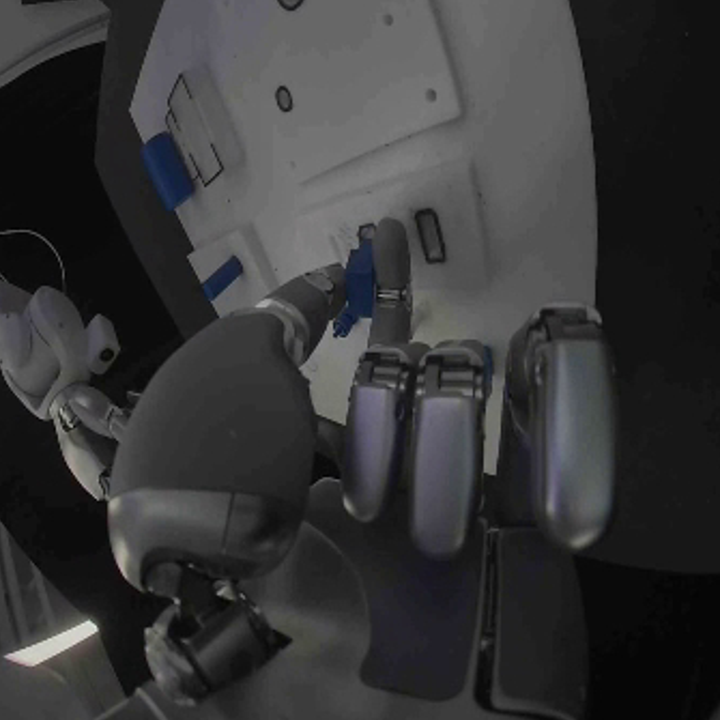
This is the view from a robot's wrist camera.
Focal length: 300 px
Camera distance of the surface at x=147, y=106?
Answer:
Looks like 19.7 cm.
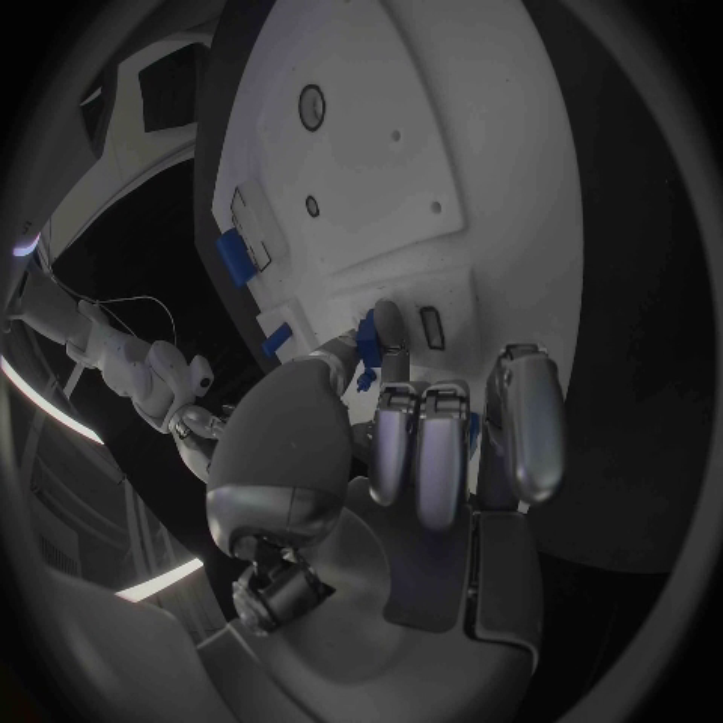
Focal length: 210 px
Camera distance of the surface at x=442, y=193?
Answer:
Looks like 6.9 cm.
